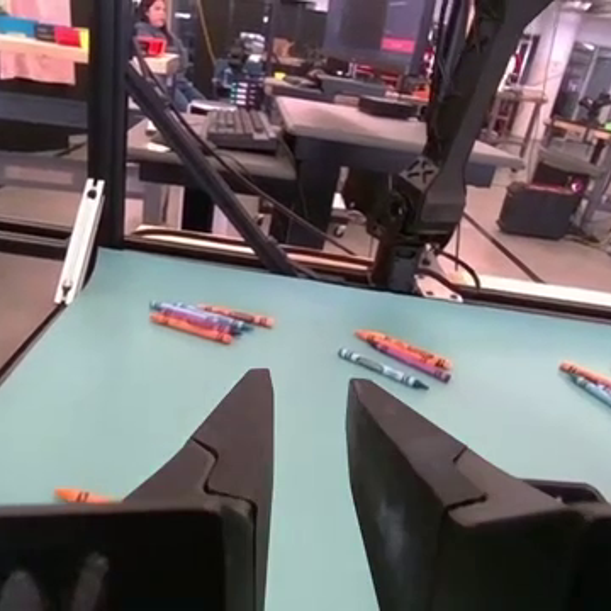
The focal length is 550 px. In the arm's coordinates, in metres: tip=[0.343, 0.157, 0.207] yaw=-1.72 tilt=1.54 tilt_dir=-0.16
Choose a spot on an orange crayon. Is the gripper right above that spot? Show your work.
Orange crayon: pixel (218, 336)
Going straight down, the gripper lands: below the picture
Offset right in the picture ≈ -0.040 m
Offset up in the picture ≈ 0.394 m
Picture right, in the arm's axes = (cos(yaw), sin(yaw)) = (cos(-1.72), sin(-1.72)) = (-0.149, -0.989)
Picture up, in the arm's axes = (-sin(yaw), cos(yaw)) = (0.989, -0.149)
Move = offset right × picture right + offset up × picture up = -0.040 × (-0.149, -0.989) + 0.394 × (0.989, -0.149) = (0.396, -0.019) m
New position = tip + move = (0.343, 0.157) + (0.396, -0.019) = (0.739, 0.138) m
Distance to move = √(0.396² + (-0.019)²) = 0.396 m
Lined up (within 0.02 m)? 0.396 ≥ 0.02, so no
